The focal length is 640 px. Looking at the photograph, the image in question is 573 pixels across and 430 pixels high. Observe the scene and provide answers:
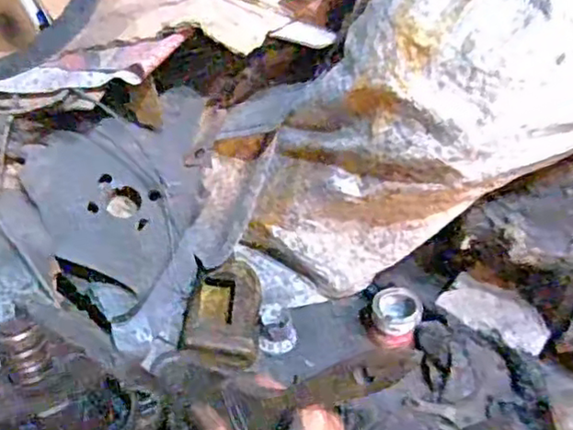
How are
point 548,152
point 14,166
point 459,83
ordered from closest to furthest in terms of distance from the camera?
point 459,83, point 548,152, point 14,166

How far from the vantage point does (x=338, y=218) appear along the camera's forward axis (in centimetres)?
100.6

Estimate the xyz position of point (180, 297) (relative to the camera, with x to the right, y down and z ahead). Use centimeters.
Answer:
(-18.0, 14.1, 106.2)

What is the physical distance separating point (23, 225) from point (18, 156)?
4.34 inches

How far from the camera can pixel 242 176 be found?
1080 mm

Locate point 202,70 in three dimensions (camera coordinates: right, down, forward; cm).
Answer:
(-13.0, -20.8, 98.3)

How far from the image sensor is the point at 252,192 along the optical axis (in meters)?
1.062

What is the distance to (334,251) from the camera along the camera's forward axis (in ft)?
3.456

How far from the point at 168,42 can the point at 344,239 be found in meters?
0.393

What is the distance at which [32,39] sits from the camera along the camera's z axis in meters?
1.064

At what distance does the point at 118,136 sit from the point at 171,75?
4.71 inches

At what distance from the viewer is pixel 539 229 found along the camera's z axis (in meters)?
0.967

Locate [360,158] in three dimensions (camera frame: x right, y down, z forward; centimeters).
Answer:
(8.7, -6.6, 87.5)

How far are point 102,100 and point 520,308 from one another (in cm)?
68.3

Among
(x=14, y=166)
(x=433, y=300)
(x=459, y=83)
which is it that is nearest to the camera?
(x=459, y=83)

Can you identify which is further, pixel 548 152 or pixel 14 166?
pixel 14 166

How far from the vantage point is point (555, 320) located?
39.27 inches

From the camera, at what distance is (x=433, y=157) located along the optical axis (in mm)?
807

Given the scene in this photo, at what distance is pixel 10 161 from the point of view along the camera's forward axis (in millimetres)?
948

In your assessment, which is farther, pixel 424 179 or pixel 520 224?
pixel 520 224

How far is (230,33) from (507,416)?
651 mm

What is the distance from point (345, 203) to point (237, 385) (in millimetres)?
548

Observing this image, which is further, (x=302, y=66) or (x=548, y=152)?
(x=302, y=66)
